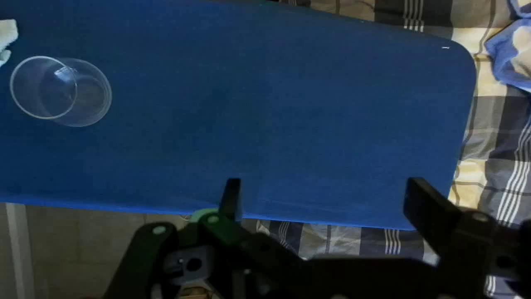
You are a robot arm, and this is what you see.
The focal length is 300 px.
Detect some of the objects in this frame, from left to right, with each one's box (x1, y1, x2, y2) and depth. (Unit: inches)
1. white cloth: [0, 20, 18, 67]; 16.5 in
2. plaid blanket: [246, 0, 531, 297]; 27.0 in
3. blue and white towel: [485, 0, 531, 92]; 23.9 in

